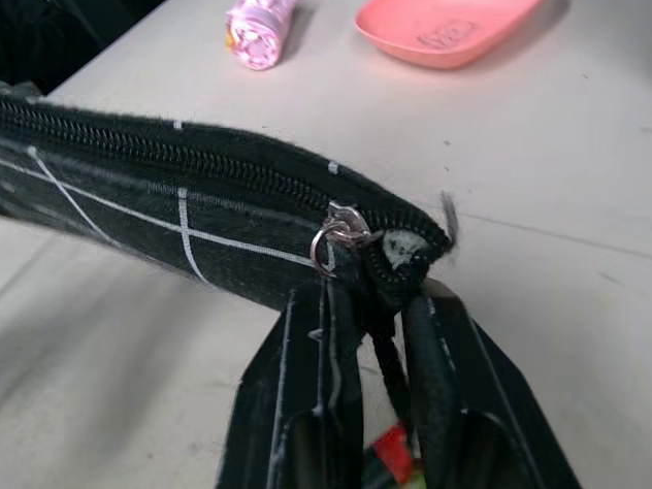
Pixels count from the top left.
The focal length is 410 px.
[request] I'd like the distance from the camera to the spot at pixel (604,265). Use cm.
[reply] Roughly 19.7 cm from the viewpoint.
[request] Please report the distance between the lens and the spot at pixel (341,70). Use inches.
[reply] Its depth is about 14.6 in.
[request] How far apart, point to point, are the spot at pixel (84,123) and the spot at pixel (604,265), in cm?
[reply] 22.4 cm
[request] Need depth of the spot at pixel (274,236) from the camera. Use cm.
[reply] Roughly 9.8 cm.
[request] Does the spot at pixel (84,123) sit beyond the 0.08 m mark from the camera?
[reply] yes
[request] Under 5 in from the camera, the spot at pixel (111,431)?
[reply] no
